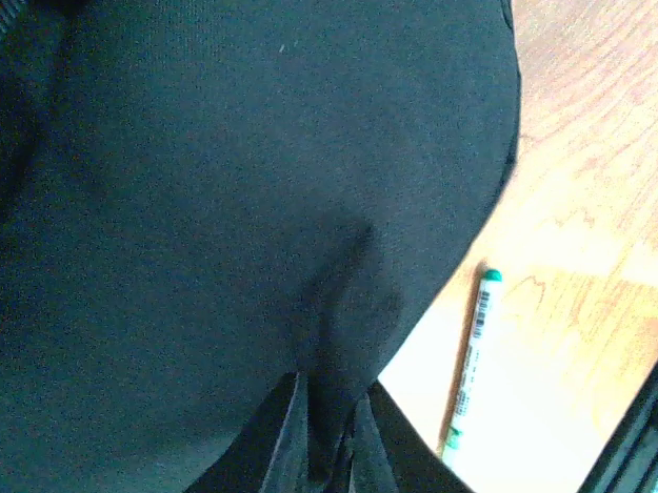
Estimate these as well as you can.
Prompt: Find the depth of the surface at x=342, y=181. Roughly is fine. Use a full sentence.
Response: From the lens, the surface at x=342, y=181 is about 20 centimeters away.

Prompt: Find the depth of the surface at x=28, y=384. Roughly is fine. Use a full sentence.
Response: From the lens, the surface at x=28, y=384 is about 15 centimeters away.

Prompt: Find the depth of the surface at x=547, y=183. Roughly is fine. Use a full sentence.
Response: From the lens, the surface at x=547, y=183 is about 26 centimeters away.

